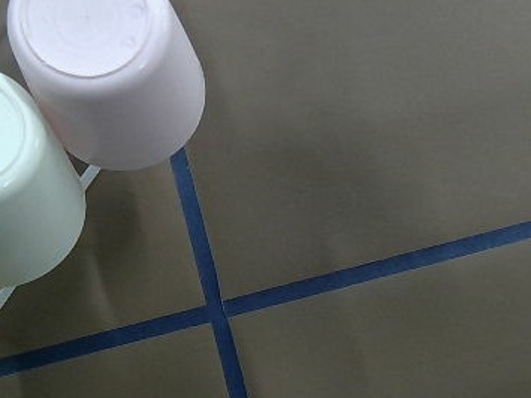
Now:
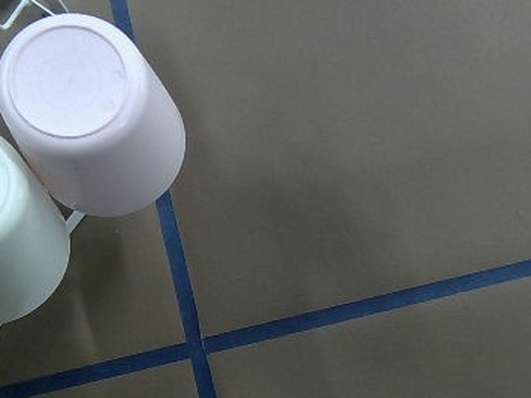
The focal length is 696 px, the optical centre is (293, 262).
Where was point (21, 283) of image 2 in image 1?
[37, 241]
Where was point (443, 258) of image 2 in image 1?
[472, 213]
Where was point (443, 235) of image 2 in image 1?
[471, 189]
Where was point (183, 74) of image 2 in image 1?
[195, 24]
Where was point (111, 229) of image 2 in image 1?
[125, 189]
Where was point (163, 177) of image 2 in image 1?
[185, 125]
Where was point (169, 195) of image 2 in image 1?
[185, 152]
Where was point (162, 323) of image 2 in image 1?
[181, 287]
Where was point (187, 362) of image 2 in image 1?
[208, 326]
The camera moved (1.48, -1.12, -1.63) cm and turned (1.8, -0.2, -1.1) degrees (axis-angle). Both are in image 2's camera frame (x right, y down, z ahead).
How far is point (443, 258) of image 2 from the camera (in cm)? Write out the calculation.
In image 1: (472, 213)
Lens distortion: small
With the camera's turn undone = (472, 213) rotated by (-1.8, 0.2, 1.1) degrees = (475, 238)
Parallax in x = 475 - 443 = 32 px
Pixels from centre = 475 - 293 = 182 px
Depth = (focal length * move right - pixels from centre * move ahead) / parallax = (696 * 1.48 - 182 * (-1.63)) / 32 = (1030.08 - (-296.66)) / 32 = 1326.74 / 32 = 41.5 cm
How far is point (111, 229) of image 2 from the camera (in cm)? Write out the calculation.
In image 1: (125, 189)
Lens distortion: small
With the camera's turn undone = (125, 189) rotated by (-1.8, 0.2, 1.1) degrees = (129, 208)
Parallax in y = 208 - 229 = -21 px
Pixels from centre = 208 - 262 = -54 px
Depth = (focal length * move down - pixels from centre * move ahead) / parallax = (696 * (-1.12) - (-54) * (-1.63)) / (-21) = (-779.52 - 88.02) / (-21) = -867.54 / (-21) = 41.3 cm
